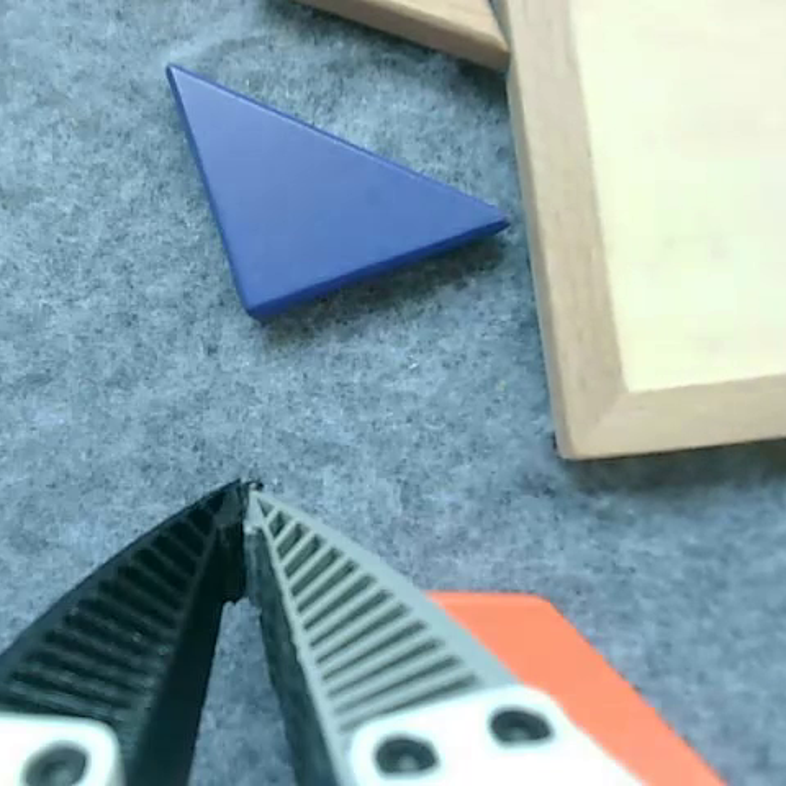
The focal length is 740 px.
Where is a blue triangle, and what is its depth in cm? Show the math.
Position in the image: (321, 203)
Edges: (261, 318), (340, 139)
Apparent size = √((340 − 261)² + (318 − 139)²) = 196 px
Actual size ≈ 3.3 cm
Distance from the camera = focal length × actual size ÷ apparent size = 740 × 3.3 ÷ 196 = 12.5 cm
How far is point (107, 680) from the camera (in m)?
0.083
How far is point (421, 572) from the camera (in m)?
0.128
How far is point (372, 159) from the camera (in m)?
0.124
